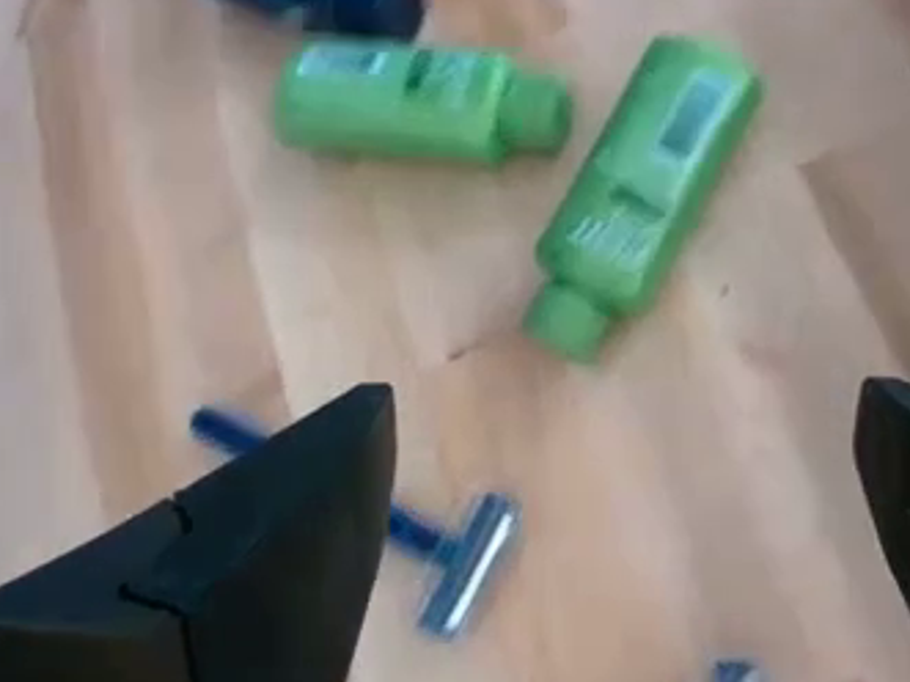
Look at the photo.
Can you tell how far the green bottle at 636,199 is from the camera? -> 25.1 cm.
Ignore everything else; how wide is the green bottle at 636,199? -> 3.6 cm.
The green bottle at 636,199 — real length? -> 9.9 cm.
